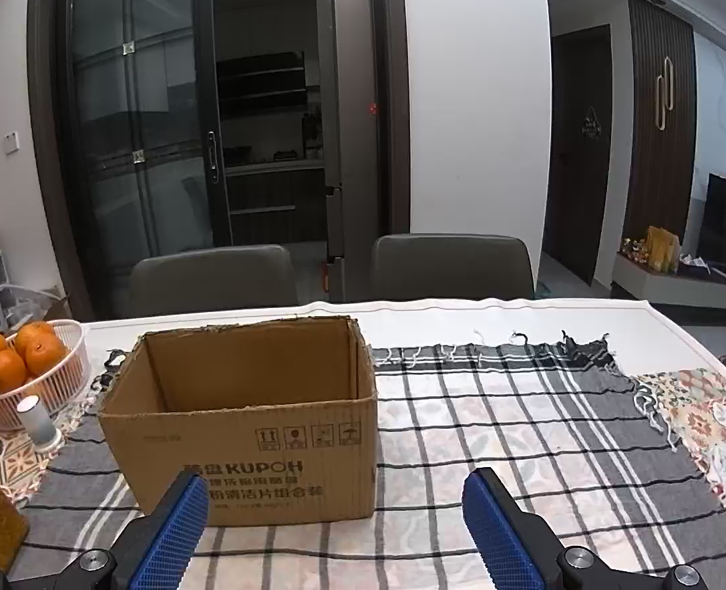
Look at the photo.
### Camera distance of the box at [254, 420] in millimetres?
285mm

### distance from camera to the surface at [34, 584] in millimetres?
48mm

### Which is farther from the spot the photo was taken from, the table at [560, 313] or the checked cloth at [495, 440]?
the table

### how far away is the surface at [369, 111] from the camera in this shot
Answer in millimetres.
1628mm

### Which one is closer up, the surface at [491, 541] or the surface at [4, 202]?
the surface at [491, 541]

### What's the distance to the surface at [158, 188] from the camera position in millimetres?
1547mm

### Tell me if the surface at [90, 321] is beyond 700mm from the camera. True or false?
true

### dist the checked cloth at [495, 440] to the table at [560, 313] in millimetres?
433mm

